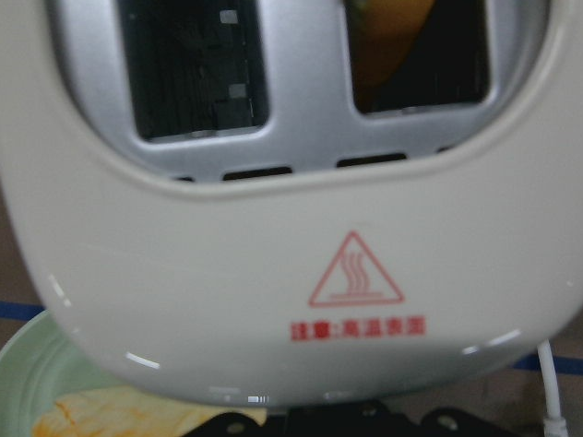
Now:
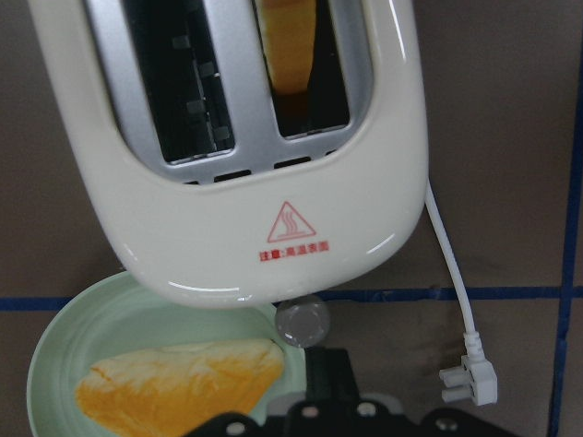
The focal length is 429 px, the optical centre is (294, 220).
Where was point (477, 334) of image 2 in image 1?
[563, 422]
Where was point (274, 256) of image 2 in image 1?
[318, 334]
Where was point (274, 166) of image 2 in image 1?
[337, 164]
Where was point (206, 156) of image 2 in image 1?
[214, 134]
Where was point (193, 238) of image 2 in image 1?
[172, 281]
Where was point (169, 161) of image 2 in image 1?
[146, 137]
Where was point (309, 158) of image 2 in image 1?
[404, 155]
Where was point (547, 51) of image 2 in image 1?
out of view
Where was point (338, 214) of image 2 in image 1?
[448, 267]
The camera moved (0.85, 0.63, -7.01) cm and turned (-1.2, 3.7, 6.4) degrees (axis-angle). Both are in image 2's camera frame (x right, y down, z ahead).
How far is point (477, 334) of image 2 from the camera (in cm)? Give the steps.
In image 1: (563, 422)
Lens distortion: small
With the camera's turn undone = (563, 422) rotated by (1.2, -3.7, -6.4) degrees = (543, 376)
Shift in x = 543 − 477 = 66 px
Pixels from centre = 543 − 294 = 249 px
Depth = (focal length × move right − pixels from centre × move ahead) / shift = (429 × 0.85 − 249 × (-7.01)) / 66 = (364.65 − (-1745.49)) / 66 = 2110.14 / 66 = 32.0 cm
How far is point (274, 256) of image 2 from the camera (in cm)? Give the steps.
In image 1: (318, 334)
Lens distortion: small
With the camera's turn undone = (318, 334) rotated by (1.2, -3.7, -6.4) degrees = (302, 322)
Shift in y = 322 − 256 = 66 px
Pixels from centre = 322 − 220 = 102 px
Depth = (focal length × move down − pixels from centre × move ahead) / shift = (429 × 0.63 − 102 × (-7.01)) / 66 = (270.27 − (-715.02)) / 66 = 985.29 / 66 = 14.9 cm
